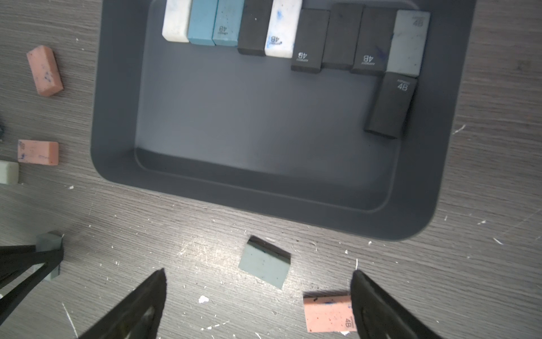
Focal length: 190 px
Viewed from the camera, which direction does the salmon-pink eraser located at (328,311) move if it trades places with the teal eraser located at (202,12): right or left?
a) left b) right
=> a
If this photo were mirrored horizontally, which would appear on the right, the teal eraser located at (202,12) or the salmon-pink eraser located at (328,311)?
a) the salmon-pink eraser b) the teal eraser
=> b
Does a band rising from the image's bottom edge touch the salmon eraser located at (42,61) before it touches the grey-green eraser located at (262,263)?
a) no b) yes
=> a
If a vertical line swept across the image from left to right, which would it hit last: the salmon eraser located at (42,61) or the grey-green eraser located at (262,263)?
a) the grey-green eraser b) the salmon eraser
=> a
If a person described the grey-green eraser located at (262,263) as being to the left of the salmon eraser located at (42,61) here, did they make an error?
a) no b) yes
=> b
